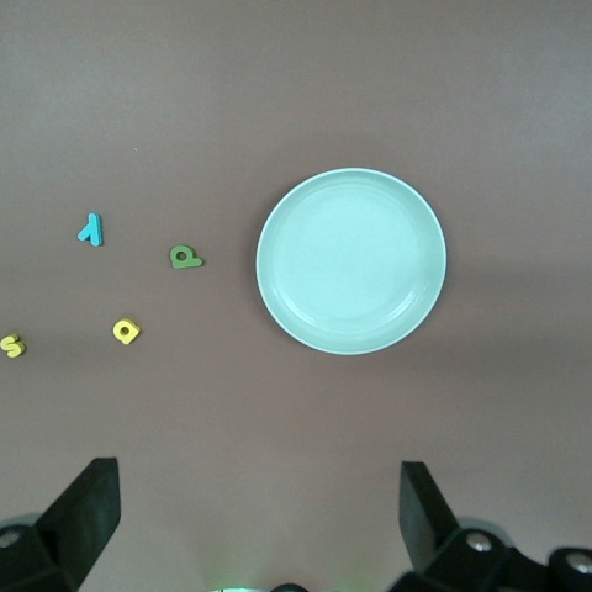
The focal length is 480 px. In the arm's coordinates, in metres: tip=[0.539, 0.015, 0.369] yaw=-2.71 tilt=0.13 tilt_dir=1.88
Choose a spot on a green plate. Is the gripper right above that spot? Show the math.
Green plate: at (352, 260)
Going straight down, the gripper lands at: (287, 270)
Offset right in the image ≈ 0.070 m
Offset up in the image ≈ 0.009 m
Image right, in the arm's axes = (cos(yaw), sin(yaw)) = (cos(-2.71), sin(-2.71)) = (-0.908, -0.418)
Image up, in the arm's axes = (-sin(yaw), cos(yaw)) = (0.418, -0.908)
Move = offset right * image right + offset up * image up = 0.070 * (-0.908, -0.418) + 0.009 * (0.418, -0.908) = (-0.060, -0.037) m
New position = tip + move = (0.539, 0.015) + (-0.060, -0.037) = (0.479, -0.022) m
Length of the move = sqrt((-0.060)^2 + (-0.037)^2) = 0.070 m
Lined up (within 0.02 m)? 0.070 >= 0.02, so no
